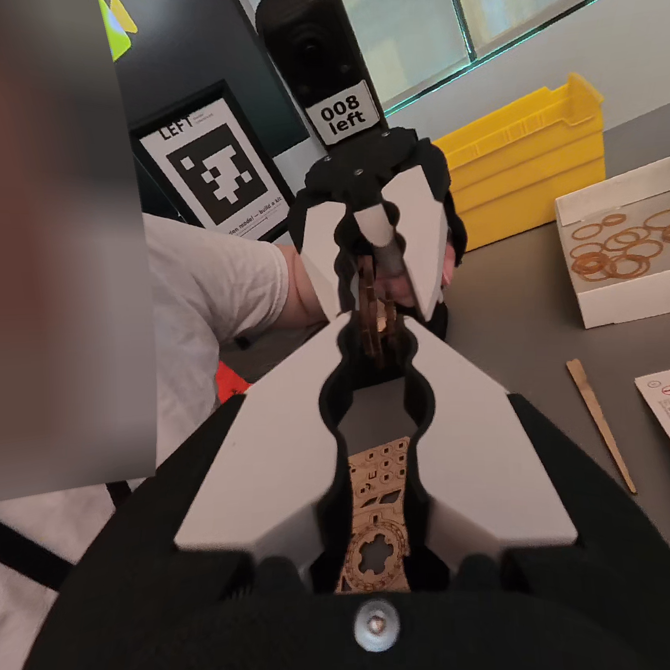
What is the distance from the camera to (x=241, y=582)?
0.204 ft

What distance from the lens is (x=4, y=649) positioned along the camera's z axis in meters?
0.23

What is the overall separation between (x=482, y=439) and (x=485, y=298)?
1.083ft

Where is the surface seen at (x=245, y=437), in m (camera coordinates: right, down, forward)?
(-0.018, 0.022, 0.085)

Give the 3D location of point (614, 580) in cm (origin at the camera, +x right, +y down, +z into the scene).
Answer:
(4.1, 3.6, 5.2)

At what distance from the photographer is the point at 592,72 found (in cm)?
210.7

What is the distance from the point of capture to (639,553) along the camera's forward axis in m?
0.06

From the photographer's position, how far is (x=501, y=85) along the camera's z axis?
2286 millimetres

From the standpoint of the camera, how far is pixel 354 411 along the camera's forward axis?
1.162ft

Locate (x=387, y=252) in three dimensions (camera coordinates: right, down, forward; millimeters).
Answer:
(35, -51, 248)

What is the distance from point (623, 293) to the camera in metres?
0.25

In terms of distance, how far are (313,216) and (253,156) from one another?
775 mm

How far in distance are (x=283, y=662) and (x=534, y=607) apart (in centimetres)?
3.2

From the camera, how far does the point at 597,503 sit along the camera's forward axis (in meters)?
0.06

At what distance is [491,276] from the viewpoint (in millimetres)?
407
